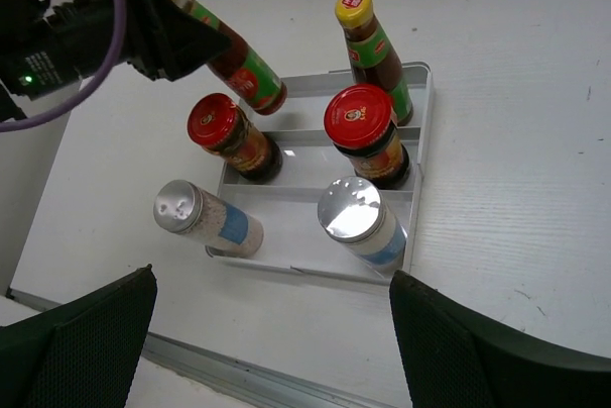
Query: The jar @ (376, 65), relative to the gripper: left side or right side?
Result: right
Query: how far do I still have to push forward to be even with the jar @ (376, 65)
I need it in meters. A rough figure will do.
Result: 0.30 meters
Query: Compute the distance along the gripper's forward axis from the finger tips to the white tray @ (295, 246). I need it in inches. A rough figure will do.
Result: 9 inches
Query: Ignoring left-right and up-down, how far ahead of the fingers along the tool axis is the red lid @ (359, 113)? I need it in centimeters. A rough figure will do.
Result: 24 centimeters
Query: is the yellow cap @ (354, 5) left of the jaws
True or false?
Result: false
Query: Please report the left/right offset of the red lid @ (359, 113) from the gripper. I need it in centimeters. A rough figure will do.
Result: right by 7 centimeters
